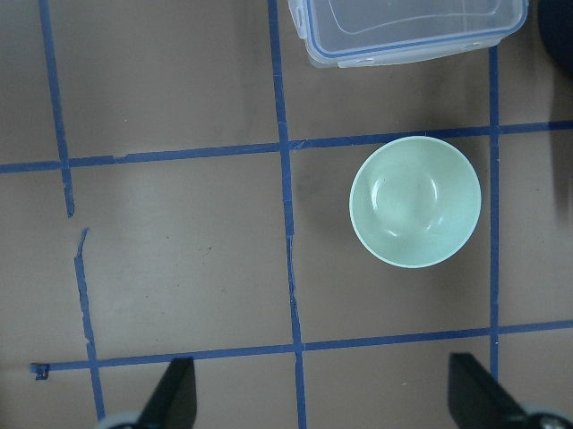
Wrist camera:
What's the depth of the spot at pixel (216,151) in this frame? Report lengths in cm. Just the number. 46.6
The spot at pixel (209,298) is how far from the camera? Report lengths in cm. Just the number. 49.0
Depth of the spot at pixel (66,245) from the viewer? Report lengths in cm. Just the number. 47.7
the spot at pixel (156,19) further than 60 centimetres from cam No.
What depth would a depth sensor at the camera report for the spot at pixel (118,285)? Report lengths in cm. Just the number. 48.5
In this picture, how far from the camera is the spot at pixel (235,198)? Report lengths in cm. Just the number. 47.4
